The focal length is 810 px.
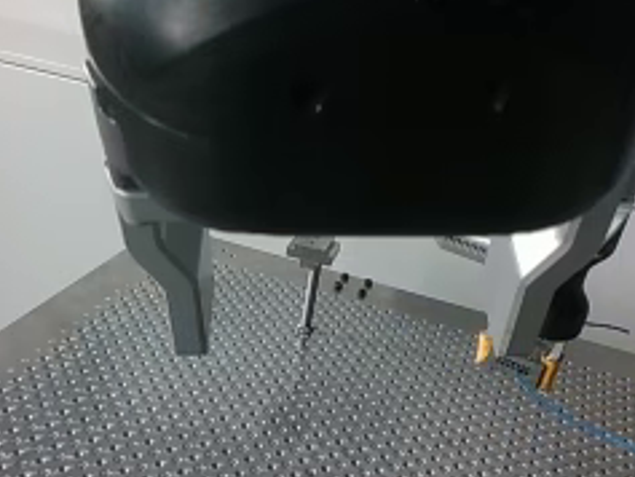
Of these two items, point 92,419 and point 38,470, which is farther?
point 92,419

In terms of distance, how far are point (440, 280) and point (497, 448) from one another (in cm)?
74.8

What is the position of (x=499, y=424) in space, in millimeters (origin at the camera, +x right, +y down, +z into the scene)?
(169, 173, 750)

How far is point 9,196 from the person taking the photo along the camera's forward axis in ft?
5.600

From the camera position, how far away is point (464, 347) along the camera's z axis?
2.881 ft

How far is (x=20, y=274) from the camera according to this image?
177.7cm

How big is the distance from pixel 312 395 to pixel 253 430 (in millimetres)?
82

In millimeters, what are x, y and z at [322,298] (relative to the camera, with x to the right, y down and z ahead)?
(6, 69, 930)

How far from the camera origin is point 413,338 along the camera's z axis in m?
0.878

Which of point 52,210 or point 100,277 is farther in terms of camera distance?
point 52,210

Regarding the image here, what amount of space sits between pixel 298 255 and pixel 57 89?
976 millimetres

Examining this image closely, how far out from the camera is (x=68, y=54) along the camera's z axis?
1.638 meters

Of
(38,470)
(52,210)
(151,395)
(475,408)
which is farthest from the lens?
(52,210)

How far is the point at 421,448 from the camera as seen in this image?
0.697 metres

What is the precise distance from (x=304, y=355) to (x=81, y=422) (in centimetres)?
24.0

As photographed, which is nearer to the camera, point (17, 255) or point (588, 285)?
point (588, 285)

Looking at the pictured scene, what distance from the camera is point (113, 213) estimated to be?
164.2cm

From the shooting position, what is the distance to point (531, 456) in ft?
2.330

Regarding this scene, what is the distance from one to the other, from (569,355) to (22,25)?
1.429 m

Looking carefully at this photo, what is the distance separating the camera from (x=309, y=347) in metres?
0.828

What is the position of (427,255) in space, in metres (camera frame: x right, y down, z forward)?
(0.194, 0.031, 1.444)

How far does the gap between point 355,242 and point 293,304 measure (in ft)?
1.891

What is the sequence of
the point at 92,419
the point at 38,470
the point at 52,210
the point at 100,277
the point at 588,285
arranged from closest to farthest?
the point at 38,470
the point at 92,419
the point at 100,277
the point at 588,285
the point at 52,210
